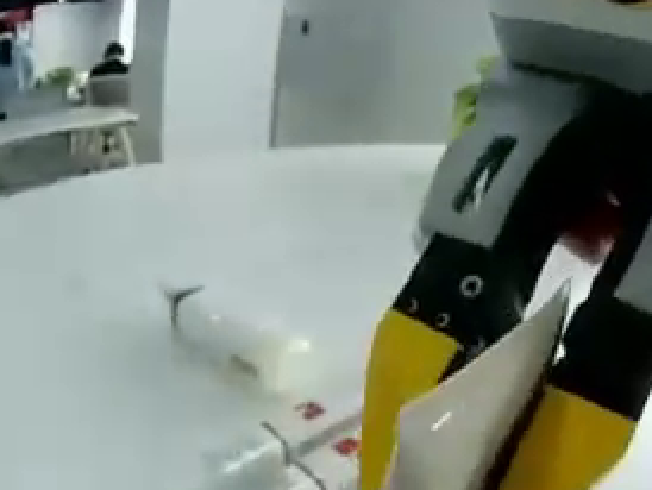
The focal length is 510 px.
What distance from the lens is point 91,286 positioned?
1.653ft

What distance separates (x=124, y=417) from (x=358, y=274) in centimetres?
31.2

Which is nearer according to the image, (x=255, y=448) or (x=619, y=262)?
(x=619, y=262)

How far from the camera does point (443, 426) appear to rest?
0.076 m

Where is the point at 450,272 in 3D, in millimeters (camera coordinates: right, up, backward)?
(29, -6, -113)

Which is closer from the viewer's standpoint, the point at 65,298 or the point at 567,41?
the point at 567,41

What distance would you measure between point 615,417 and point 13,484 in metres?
0.324

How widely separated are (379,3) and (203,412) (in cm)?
301.4

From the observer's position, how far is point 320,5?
3.117m

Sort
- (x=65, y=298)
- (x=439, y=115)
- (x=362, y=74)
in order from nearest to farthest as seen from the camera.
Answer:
(x=65, y=298)
(x=439, y=115)
(x=362, y=74)

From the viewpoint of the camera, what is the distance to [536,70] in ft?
0.421

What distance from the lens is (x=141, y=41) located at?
101.18 inches

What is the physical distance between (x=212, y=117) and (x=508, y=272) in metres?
2.747

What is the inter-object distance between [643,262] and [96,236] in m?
0.680

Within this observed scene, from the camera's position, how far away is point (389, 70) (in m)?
2.877

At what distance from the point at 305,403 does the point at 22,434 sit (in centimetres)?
20.5

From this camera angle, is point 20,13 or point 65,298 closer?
point 65,298

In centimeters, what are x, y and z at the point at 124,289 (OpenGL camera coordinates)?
(-21.2, -3.7, -50.1)

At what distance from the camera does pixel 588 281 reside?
60.6 cm

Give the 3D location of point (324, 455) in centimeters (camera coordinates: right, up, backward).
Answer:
(-0.2, -11.3, -25.5)

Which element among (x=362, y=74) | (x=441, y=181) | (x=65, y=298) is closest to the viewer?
(x=441, y=181)

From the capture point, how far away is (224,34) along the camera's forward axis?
2.541 meters

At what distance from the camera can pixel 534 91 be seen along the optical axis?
0.127 metres
